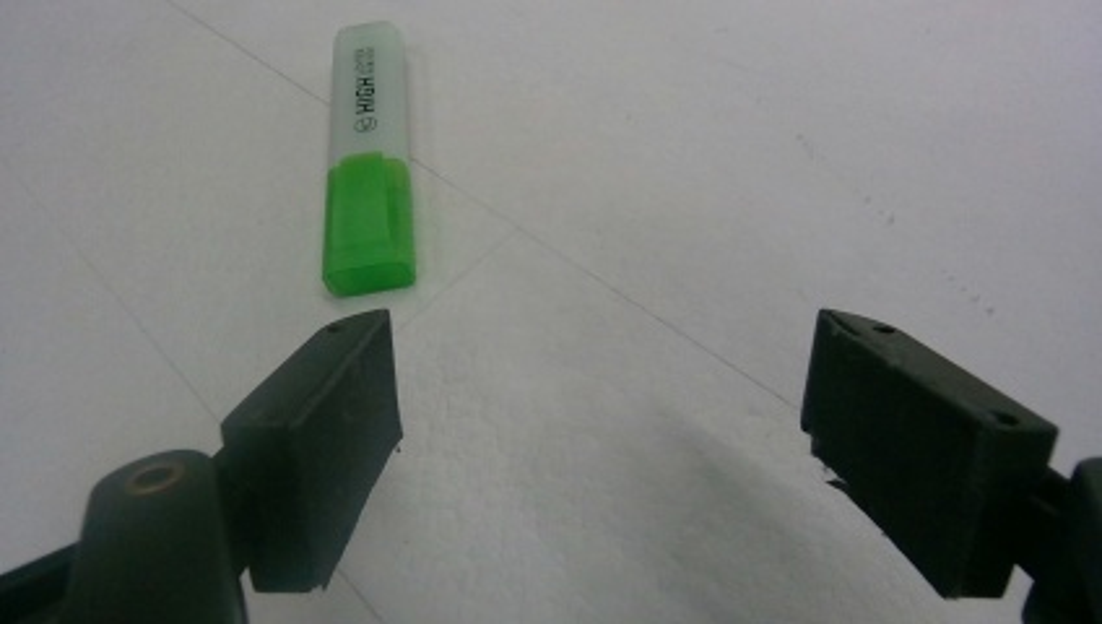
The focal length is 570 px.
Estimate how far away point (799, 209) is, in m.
0.170
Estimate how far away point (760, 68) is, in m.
0.209
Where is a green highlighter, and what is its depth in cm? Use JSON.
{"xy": [370, 266], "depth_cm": 14.9}
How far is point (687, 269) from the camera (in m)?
0.159
